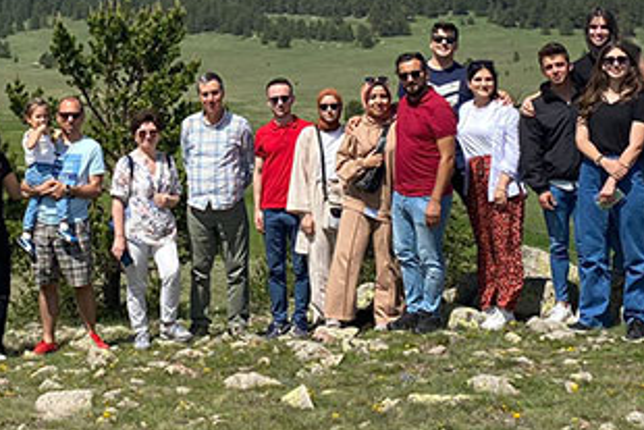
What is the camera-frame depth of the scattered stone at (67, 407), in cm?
725.0
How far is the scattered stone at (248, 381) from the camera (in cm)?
776.8
